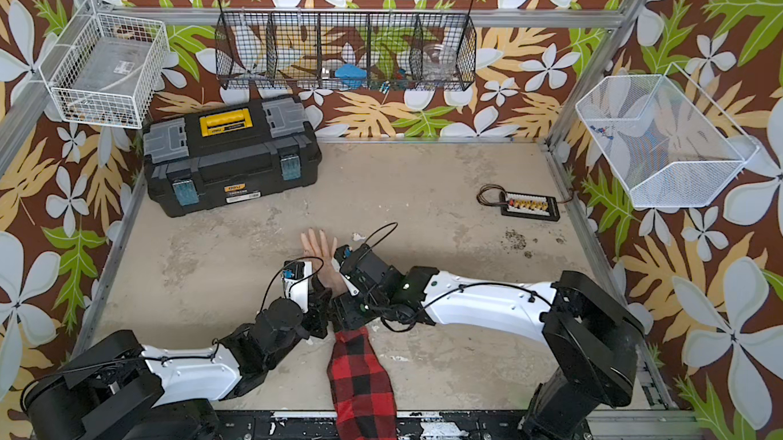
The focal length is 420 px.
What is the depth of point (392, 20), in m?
0.94
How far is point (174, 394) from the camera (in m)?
0.52
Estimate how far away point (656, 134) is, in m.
0.86
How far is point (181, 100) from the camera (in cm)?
116.0
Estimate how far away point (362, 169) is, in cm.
117.4
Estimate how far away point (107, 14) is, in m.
0.92
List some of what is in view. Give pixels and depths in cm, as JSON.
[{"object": "black wire basket", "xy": [301, 43], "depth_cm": 99.5}, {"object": "black power strip with cable", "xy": [530, 206], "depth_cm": 107.0}, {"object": "blue item in black basket", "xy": [352, 76], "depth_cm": 95.8}]
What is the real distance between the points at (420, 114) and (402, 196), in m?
0.26
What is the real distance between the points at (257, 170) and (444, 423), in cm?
64.7
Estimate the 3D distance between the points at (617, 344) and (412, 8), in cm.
76.5
